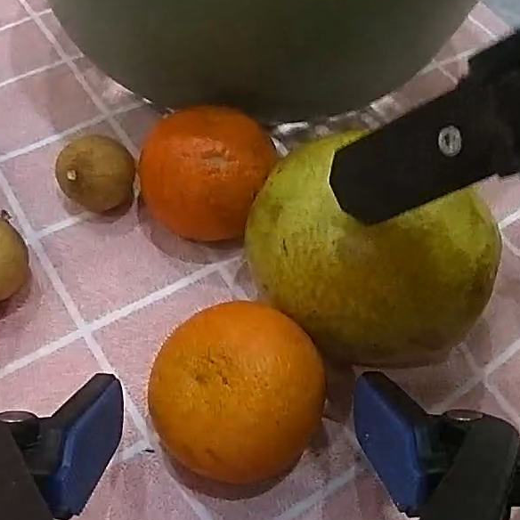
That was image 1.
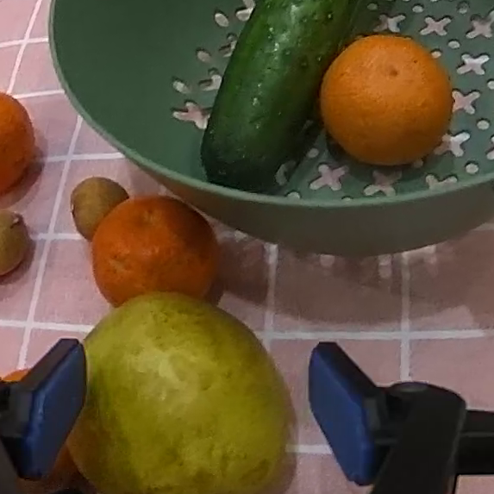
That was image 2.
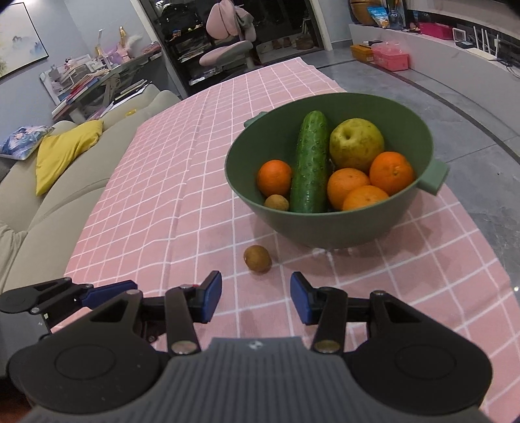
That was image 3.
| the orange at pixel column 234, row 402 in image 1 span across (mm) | 40 |
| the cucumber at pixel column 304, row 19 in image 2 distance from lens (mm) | 221 |
